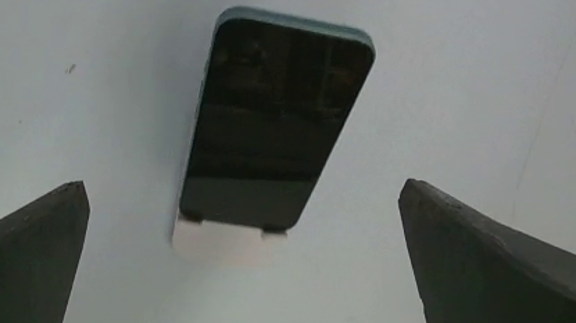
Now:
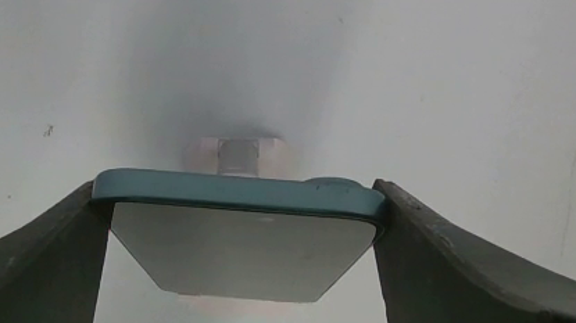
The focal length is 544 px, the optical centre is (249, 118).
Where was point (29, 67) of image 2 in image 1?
[59, 10]
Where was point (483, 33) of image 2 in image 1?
[456, 55]
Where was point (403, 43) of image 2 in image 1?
[390, 51]
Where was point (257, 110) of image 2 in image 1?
hidden
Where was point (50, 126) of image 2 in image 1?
[69, 67]
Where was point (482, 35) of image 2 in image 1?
[455, 56]
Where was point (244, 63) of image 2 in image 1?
hidden
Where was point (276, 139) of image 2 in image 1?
hidden
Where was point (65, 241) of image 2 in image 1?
on the gripper
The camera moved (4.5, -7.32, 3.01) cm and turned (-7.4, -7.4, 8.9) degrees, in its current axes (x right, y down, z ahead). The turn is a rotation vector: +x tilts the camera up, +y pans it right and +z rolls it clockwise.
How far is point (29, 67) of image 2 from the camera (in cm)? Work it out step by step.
Same point in image 1: (59, 10)
Lens distortion: small
Without the rotation = (59, 10) rotated by (7.4, 7.4, -8.9) degrees = (111, -34)
Parallax in y = -34 - 67 = -101 px
Pixels from centre = -34 - 118 = -152 px
Depth = (focal length * move down - pixels from centre * move ahead) / parallax = (544 * (-7.32) - (-152) * 3.01) / (-101) = (-3982.08 - (-457.52)) / (-101) = -3524.56 / (-101) = 34.9 cm
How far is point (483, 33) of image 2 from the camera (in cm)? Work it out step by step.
Same point in image 1: (456, 55)
Lens distortion: small
Without the rotation = (456, 55) rotated by (7.4, 7.4, -8.9) degrees = (529, -64)
Parallax in y = -64 - 33 = -97 px
Pixels from centre = -64 - 118 = -182 px
Depth = (focal length * move down - pixels from centre * move ahead) / parallax = (544 * (-7.32) - (-182) * 3.01) / (-97) = (-3982.08 - (-547.82)) / (-97) = -3434.26 / (-97) = 35.4 cm
